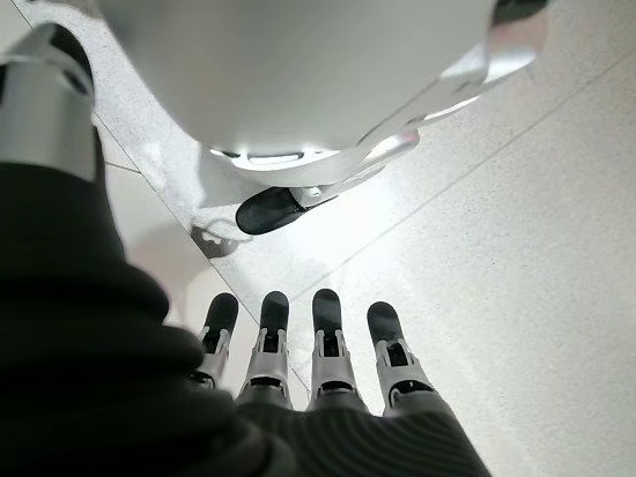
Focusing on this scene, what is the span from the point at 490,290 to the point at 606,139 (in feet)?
1.001

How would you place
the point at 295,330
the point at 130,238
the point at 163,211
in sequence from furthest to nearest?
the point at 295,330 > the point at 163,211 > the point at 130,238

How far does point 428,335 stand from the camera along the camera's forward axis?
585 mm

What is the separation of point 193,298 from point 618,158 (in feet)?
2.285

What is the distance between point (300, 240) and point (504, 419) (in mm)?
465

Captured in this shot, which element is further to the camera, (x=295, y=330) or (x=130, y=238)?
(x=295, y=330)

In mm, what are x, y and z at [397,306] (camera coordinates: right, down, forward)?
(129, 112, 577)

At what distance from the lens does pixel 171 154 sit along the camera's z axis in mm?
507

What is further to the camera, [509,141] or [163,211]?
[509,141]

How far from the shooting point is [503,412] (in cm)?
60.5

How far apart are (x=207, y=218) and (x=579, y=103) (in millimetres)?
619

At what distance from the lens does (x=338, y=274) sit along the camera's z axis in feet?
1.844

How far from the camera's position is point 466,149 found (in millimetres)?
579

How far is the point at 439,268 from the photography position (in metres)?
0.583

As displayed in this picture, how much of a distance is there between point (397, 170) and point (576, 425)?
0.540m

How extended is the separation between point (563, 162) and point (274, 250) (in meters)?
0.485

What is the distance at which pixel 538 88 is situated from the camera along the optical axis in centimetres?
59.0

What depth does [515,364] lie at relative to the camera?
0.604 metres

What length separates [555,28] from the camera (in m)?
0.589

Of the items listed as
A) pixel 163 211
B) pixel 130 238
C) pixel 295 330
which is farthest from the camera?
pixel 295 330

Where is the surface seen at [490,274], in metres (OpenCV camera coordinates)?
(0.280, 0.059, 0.594)

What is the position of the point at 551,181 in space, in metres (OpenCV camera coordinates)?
(0.372, -0.090, 0.600)
